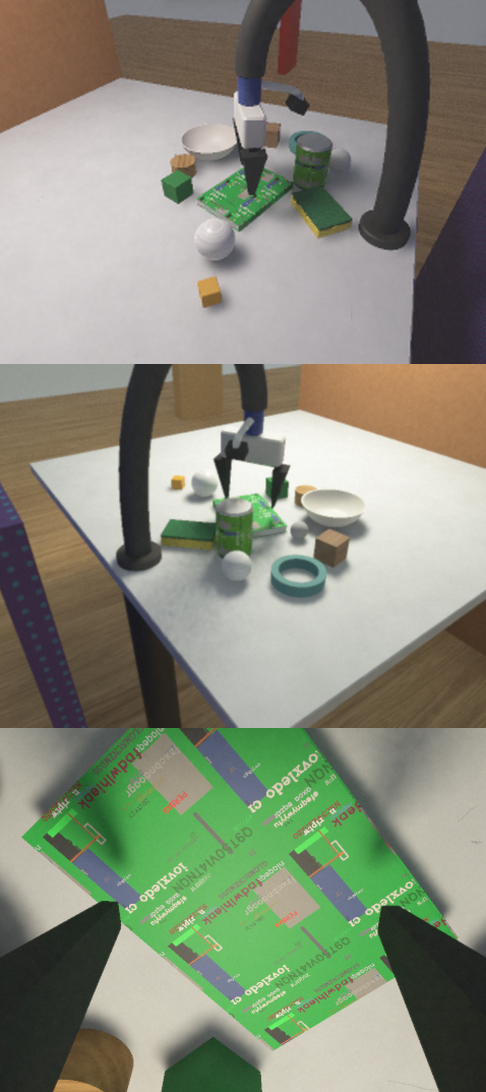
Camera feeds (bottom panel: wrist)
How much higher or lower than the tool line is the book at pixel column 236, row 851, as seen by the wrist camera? 18 millimeters up
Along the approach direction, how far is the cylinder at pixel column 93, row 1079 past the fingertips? 12 millimeters
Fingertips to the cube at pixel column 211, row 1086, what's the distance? 121 millimeters
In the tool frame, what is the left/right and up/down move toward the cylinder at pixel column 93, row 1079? 87 millimeters to the left, 114 millimeters down
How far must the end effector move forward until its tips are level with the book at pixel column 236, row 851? 27 millimeters
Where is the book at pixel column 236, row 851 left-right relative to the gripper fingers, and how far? 6 millimeters to the left
